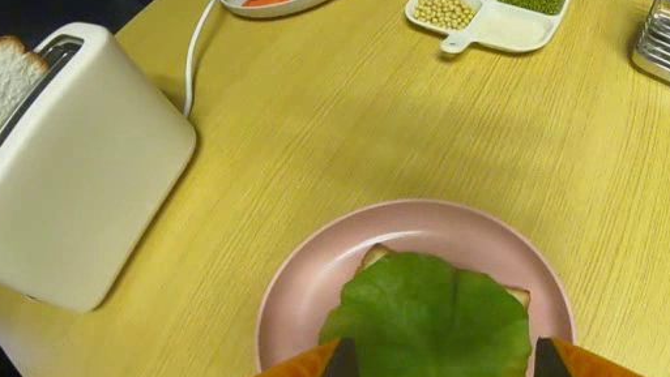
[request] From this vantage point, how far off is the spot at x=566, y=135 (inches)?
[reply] 12.1
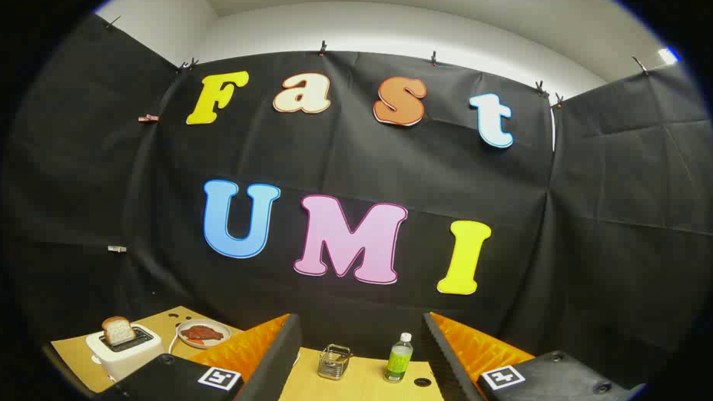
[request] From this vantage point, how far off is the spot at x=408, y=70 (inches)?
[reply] 34.3
